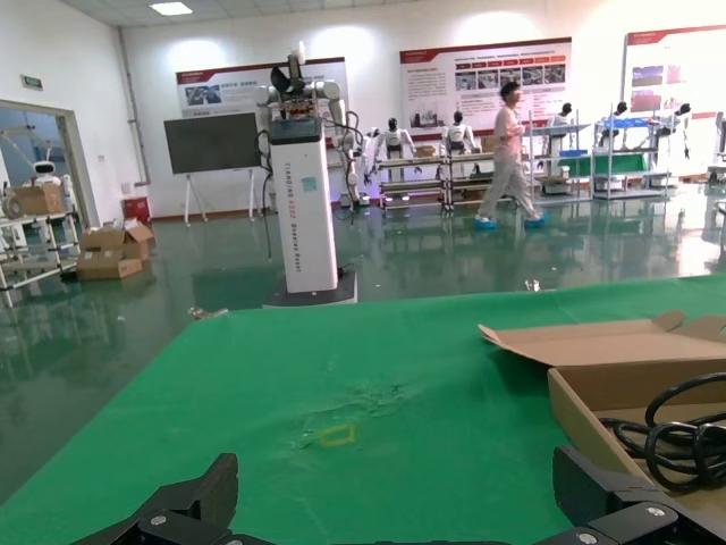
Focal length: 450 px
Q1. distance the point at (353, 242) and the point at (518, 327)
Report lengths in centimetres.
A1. 402.2 cm

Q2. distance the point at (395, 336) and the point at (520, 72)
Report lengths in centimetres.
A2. 664.5 cm

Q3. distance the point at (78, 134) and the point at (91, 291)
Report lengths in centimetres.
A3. 291.8 cm

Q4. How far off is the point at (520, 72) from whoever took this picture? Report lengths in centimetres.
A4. 627.3 cm

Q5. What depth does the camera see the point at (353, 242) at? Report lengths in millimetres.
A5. 4727 mm

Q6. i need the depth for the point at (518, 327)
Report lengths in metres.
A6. 0.738 m

